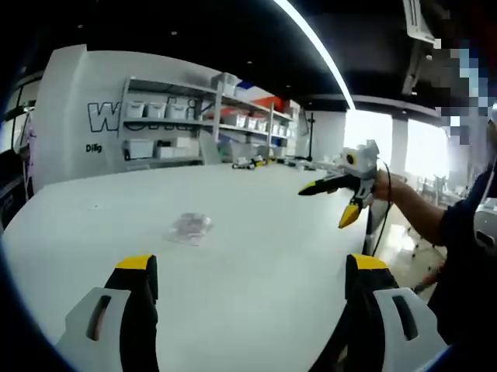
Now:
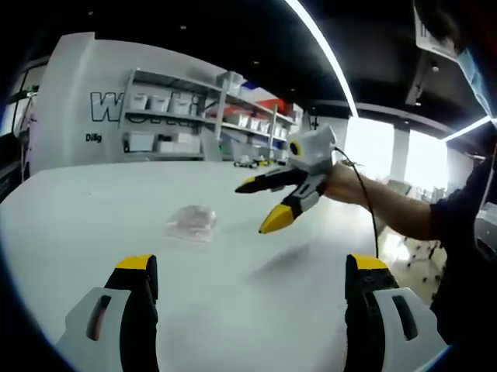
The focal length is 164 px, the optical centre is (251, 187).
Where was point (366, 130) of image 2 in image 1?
[364, 122]
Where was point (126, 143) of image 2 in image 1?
[127, 151]
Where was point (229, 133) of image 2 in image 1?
[227, 134]
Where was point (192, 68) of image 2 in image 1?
[186, 73]
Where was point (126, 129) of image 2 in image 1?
[125, 138]
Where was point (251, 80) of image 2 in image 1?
[245, 80]
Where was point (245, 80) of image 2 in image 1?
[239, 81]
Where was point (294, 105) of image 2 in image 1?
[291, 101]
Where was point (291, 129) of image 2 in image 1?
[289, 126]
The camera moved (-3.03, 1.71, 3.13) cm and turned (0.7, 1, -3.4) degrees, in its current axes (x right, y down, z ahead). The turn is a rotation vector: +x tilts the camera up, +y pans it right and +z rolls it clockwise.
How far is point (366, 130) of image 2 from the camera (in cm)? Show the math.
In image 1: (364, 122)
Lens distortion: too large to triangulate
Estimated depth: about 410.1 cm
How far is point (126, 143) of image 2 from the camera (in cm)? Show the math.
In image 1: (127, 151)
Lens distortion: too large to triangulate
Estimated depth: about 170.8 cm
